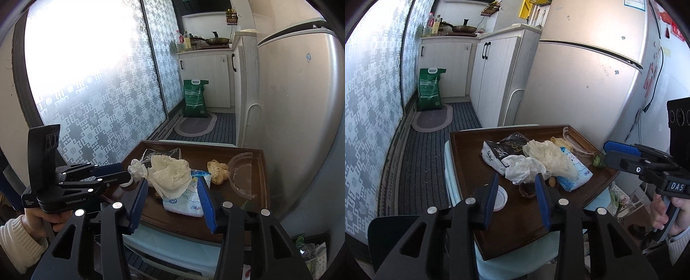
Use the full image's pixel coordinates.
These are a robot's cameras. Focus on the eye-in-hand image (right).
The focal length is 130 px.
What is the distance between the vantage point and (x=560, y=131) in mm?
297

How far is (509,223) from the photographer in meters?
0.117

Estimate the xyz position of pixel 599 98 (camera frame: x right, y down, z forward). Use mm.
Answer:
(204, -109, 267)

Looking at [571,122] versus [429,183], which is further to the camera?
[429,183]

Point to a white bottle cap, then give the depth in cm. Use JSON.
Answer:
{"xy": [500, 198], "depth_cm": 13.4}

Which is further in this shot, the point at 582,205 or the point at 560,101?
the point at 560,101

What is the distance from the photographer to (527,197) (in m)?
0.145

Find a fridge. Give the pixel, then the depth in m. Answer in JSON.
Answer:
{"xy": [582, 82], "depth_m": 0.297}

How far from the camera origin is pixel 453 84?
1.163 metres

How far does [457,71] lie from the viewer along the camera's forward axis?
109.2cm

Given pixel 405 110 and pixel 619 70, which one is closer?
pixel 619 70

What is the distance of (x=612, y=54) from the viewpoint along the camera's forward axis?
0.649 feet

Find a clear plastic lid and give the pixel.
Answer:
(579, 150)

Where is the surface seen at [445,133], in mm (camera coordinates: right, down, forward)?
(-515, -66, 863)

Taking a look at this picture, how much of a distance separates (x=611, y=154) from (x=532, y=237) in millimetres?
110

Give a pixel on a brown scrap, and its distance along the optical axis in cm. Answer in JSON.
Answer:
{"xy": [527, 189], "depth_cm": 14.7}

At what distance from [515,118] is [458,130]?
52.2cm

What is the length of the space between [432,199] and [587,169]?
62.1 centimetres

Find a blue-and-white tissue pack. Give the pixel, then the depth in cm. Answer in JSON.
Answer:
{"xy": [582, 175], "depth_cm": 17.7}

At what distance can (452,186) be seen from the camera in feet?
0.496

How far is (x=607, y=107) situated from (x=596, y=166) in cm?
14.7

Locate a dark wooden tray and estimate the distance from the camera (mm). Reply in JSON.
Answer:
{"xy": [466, 155], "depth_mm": 178}

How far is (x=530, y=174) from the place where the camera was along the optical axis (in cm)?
13.6
